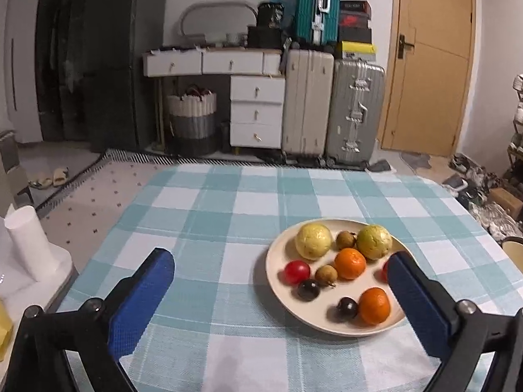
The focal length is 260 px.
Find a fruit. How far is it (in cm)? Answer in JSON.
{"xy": [312, 239], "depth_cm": 38.8}
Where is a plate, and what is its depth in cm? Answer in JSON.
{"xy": [317, 312], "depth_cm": 31.5}
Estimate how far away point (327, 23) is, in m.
1.801
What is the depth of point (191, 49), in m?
1.825
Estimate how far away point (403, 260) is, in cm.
8.8
